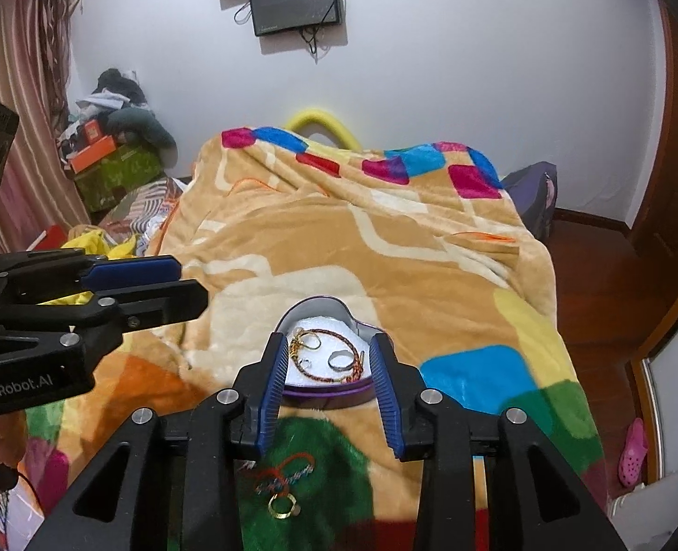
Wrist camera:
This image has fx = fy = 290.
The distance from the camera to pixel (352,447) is 6.8 in.
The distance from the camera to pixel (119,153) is 45.5 in.
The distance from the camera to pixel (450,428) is 2.6 in.
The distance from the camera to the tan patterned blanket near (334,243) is 13.3 in.
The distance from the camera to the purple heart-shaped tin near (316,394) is 7.6 in.
